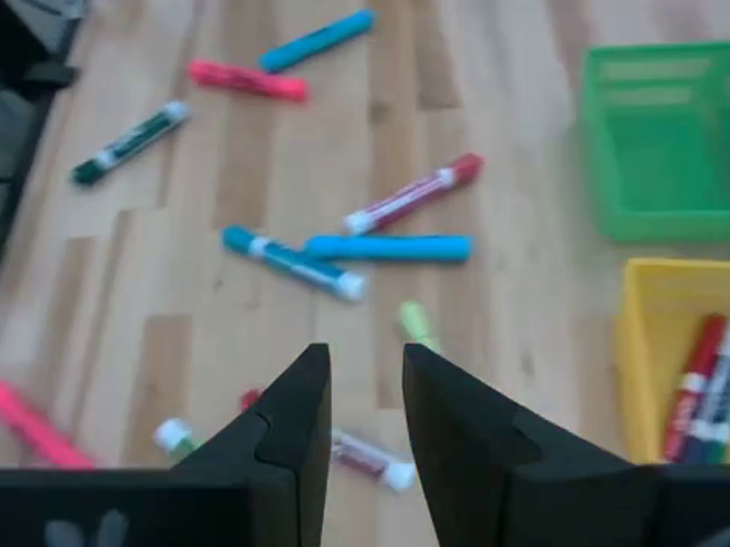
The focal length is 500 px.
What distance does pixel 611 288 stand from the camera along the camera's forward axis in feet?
1.209

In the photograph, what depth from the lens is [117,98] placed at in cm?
48.0

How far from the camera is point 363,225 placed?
38.7 cm

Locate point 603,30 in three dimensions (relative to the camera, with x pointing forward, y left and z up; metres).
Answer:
(0.481, -0.218, 0.224)

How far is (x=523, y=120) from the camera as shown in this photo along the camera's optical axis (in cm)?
44.0

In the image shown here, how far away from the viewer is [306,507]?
0.065 metres

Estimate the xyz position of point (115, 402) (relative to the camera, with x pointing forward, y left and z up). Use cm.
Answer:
(34.6, 18.0, -9.3)

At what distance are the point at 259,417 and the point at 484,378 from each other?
0.293 meters

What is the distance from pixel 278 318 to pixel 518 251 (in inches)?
7.29

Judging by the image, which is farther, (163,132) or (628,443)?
(163,132)

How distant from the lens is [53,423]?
0.340 metres

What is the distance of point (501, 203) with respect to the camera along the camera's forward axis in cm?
40.4

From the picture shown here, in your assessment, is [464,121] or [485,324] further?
[464,121]

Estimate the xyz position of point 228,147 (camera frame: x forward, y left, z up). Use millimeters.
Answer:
(443, 124, 113)

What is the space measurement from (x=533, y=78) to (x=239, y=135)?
0.880 ft

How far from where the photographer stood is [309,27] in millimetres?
508

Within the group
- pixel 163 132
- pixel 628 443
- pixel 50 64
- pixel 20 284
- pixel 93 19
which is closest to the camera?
pixel 628 443

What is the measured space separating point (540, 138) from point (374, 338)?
0.221m

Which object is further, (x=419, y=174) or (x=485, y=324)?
(x=419, y=174)

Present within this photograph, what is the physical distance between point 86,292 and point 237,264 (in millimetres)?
127

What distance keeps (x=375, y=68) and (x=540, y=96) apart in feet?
0.490

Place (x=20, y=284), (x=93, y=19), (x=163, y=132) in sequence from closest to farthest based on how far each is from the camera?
(x=20, y=284)
(x=163, y=132)
(x=93, y=19)

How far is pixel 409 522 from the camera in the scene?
30.7 cm
